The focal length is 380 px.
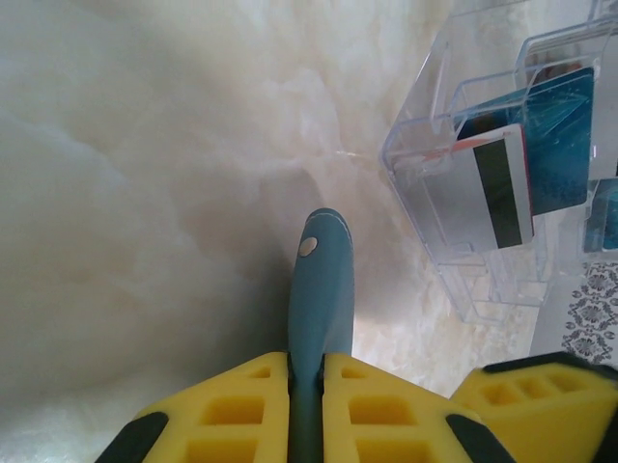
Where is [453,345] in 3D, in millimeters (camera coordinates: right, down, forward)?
(121, 89, 303)

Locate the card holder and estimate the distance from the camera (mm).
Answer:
(319, 280), 99 mm

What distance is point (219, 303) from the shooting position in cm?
11.6

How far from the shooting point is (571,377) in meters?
0.127

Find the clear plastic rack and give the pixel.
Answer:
(425, 183)

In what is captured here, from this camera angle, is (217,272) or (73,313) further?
(217,272)

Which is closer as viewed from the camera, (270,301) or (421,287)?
(270,301)

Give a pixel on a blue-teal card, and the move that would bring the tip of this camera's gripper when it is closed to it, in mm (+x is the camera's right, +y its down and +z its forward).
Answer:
(552, 135), offset (114, -80, 78)

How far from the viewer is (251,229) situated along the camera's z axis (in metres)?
0.122

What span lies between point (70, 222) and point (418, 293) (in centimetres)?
19.7

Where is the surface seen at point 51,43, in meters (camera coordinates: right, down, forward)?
(-0.050, -0.038, 0.074)

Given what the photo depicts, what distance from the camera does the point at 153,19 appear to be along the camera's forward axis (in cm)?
8.9

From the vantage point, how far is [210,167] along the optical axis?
0.106 metres

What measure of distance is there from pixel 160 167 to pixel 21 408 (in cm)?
6.1

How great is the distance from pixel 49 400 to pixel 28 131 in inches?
2.28

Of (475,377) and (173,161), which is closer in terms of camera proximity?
(173,161)

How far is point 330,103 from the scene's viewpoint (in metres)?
0.143

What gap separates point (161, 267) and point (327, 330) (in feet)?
0.151

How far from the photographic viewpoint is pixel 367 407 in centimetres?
7.0

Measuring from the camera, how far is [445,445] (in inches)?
2.15
